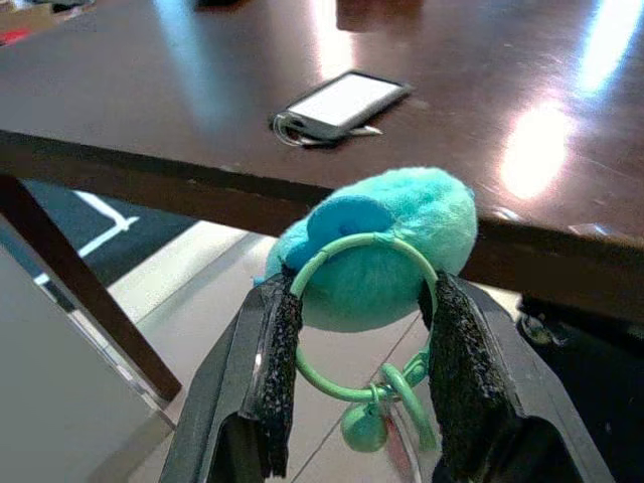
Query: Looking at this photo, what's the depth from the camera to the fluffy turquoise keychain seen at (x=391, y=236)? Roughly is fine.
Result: Close to 4 in.
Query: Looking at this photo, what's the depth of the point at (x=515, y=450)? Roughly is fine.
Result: Close to 3 in.
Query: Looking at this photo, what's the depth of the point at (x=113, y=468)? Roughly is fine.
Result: Close to 30 in.
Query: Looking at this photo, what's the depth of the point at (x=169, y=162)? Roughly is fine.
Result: Close to 11 in.
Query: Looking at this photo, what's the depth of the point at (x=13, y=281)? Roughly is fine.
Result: Close to 20 in.
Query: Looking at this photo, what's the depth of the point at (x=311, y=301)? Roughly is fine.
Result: Close to 4 in.
